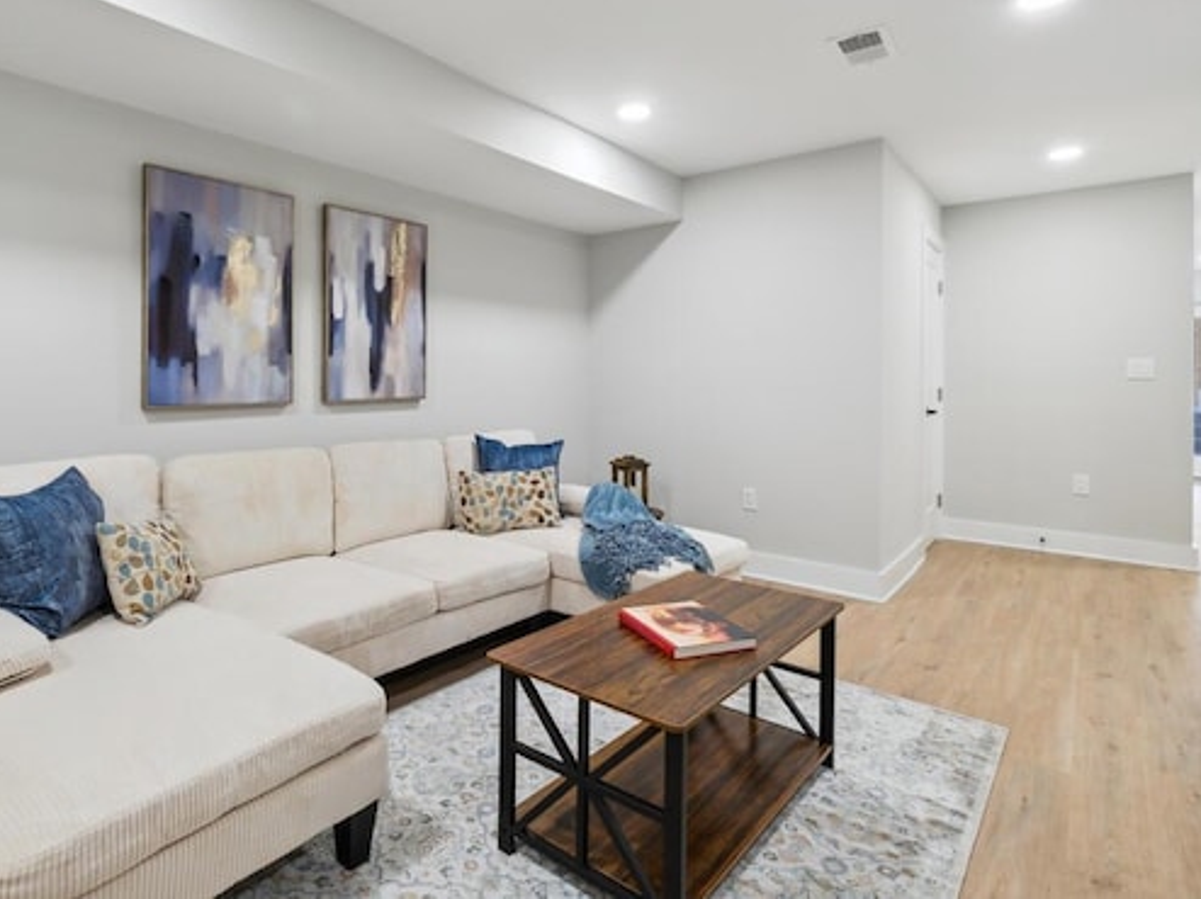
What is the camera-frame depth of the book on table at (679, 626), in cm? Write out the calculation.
Edges: (619, 610), (756, 646)
Actual size parallel to the image plane ≈ 37.8 cm
Apparent size = √((756 − 619)² + (646 − 610)²) = 142 px
Focal length ≈ 720 px
Distance from the camera = focal length × actual size ÷ apparent size = 720 × 37.8 ÷ 142 = 191.7 cm
